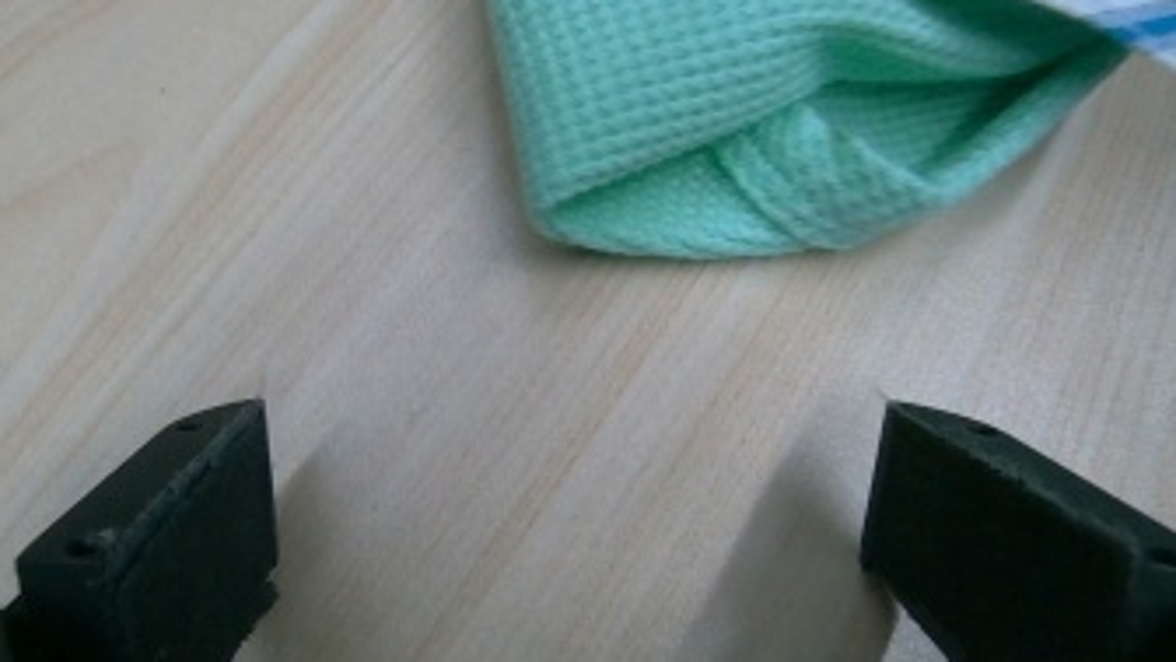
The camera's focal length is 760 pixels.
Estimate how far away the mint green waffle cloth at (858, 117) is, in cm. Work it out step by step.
True size: about 8.2 cm
Edges: (512, 117), (1058, 117)
Size in pixels = 1058 - 512 = 546 px
Distance from the camera = focal length * true size / size in pixels = 760 * 8.2 / 546 = 11.4 cm
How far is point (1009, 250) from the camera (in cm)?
12.0
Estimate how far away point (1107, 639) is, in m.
0.062
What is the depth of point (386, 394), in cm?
11.1
